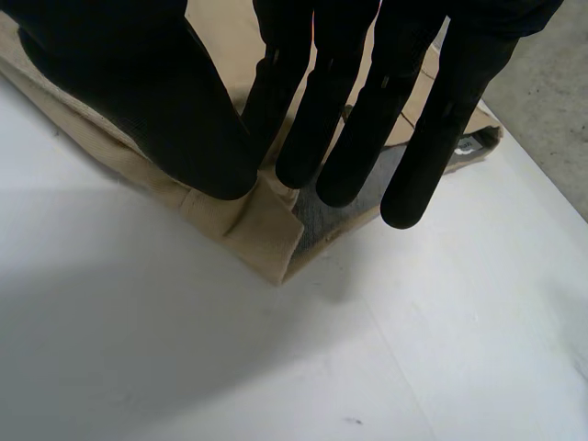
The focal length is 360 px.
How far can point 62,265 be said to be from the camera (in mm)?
98

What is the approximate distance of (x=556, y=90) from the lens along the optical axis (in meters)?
0.544

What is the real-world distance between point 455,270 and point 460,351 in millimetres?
55

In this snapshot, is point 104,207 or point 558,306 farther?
point 558,306

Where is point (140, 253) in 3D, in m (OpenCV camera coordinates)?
(-0.047, 0.011, 0.111)

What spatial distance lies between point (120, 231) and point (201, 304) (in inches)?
1.35

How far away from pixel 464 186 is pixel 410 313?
0.583 ft

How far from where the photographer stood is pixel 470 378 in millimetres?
163

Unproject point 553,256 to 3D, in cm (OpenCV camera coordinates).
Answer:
(24.0, 3.6, 32.8)

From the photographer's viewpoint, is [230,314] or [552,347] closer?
[230,314]

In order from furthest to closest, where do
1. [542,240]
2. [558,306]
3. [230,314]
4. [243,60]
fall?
[542,240] → [558,306] → [243,60] → [230,314]

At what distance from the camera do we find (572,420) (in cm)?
18.9

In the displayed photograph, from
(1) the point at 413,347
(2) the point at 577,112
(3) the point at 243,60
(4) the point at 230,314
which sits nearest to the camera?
(4) the point at 230,314

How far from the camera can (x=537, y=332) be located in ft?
0.735

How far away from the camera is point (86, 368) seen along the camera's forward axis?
90 millimetres

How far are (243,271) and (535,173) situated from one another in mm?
540

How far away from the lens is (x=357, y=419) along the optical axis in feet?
0.392

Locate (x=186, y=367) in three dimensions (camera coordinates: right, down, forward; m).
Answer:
(-0.029, 0.042, 0.100)

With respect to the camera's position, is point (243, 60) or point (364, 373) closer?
point (364, 373)

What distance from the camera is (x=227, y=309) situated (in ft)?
0.383

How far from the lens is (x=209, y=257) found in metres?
0.124

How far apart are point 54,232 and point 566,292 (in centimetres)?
35.5

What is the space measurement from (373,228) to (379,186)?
0.110 feet
